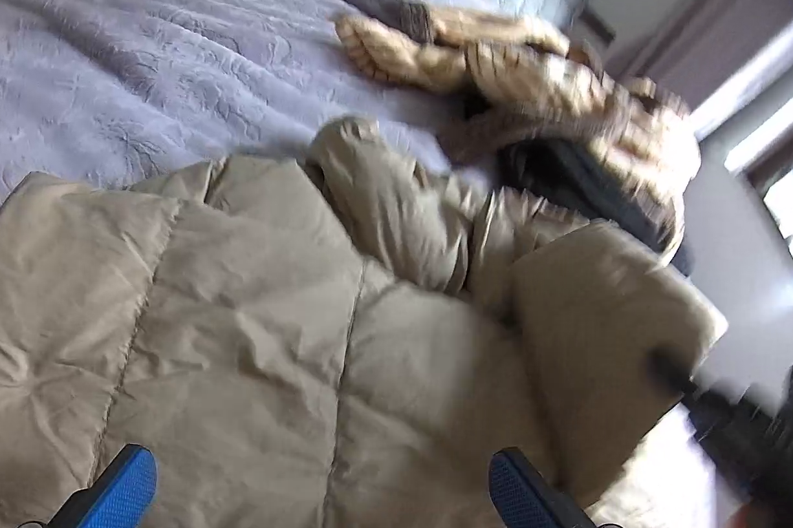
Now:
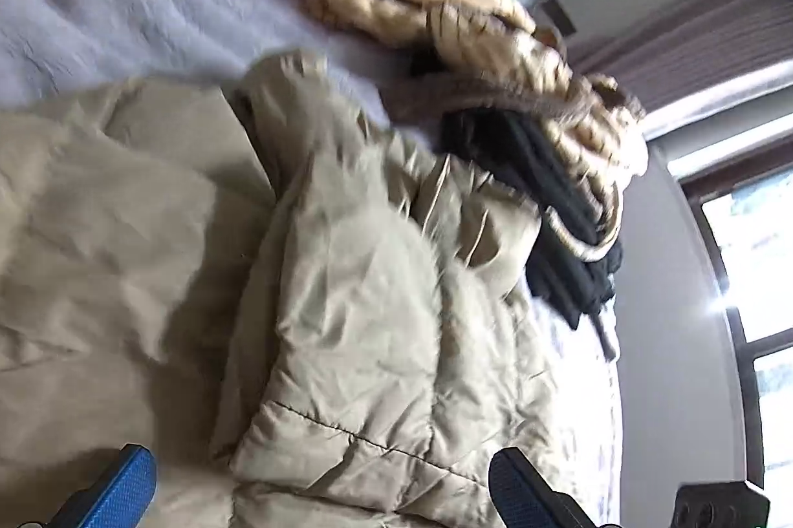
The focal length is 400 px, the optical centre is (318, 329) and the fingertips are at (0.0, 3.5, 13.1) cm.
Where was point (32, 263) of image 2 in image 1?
[163, 304]
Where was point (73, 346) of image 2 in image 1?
[199, 362]
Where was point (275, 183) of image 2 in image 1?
[350, 232]
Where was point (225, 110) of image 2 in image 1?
[301, 176]
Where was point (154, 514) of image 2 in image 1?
[261, 489]
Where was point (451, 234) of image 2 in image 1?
[506, 262]
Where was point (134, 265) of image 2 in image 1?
[243, 301]
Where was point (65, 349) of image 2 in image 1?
[192, 365]
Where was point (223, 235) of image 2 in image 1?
[310, 274]
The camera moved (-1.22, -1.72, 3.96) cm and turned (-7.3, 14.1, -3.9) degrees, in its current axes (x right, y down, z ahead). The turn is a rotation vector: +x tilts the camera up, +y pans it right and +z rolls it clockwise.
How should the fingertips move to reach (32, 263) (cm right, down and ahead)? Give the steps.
Match in image 1: (163, 304)
Lens distortion: too large to triangulate
Depth by eye ≈ 11.6 cm
Right of the camera ≈ -10.4 cm
Down from the camera ≈ -2.4 cm
From the fingertips = (right, down, depth) - fingertips = (-10.4, -2.4, 11.6) - (0.0, 3.5, 13.1) = (-10.4, -5.9, -1.5) cm
If I closed now, would that point be between the fingertips? no
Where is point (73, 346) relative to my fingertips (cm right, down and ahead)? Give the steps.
Match in image 1: (199, 362)
Lens distortion: large, but it has little effect on this depth
Without the rotation = (199, 362) rotated by (7.3, -14.1, 3.9) degrees = (81, 299)
Shift in y = 299 - 346 = -47 px
Pixels from centre = 299 - 329 = -30 px
Depth = (focal length · move down - pixels from centre · move ahead) / shift = (400 · (-1.72) - (-30) · 3.96) / (-47) = (-688 - (-118.8)) / (-47) = -569.2 / (-47) = 12.1 cm
Right of the camera ≈ -8.6 cm
Down from the camera ≈ 0.6 cm
From the fingertips = (right, down, depth) - fingertips = (-8.6, 0.6, 12.1) - (0.0, 3.5, 13.1) = (-8.6, -2.9, -1.0) cm
If I closed now, would that point be between the fingertips? no
